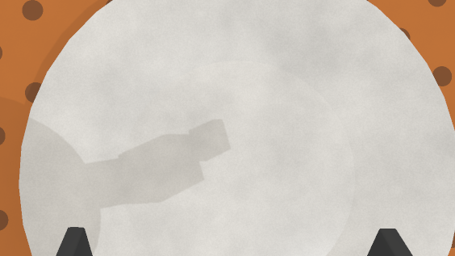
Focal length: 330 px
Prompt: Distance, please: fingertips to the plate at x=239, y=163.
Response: Approximately 9.3 centimeters

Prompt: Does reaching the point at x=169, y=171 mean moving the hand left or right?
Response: Left

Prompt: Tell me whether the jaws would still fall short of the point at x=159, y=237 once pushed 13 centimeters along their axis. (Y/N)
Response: N

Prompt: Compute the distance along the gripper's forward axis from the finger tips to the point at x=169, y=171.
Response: Approximately 8.2 centimeters

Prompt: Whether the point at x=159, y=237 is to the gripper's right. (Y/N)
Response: N

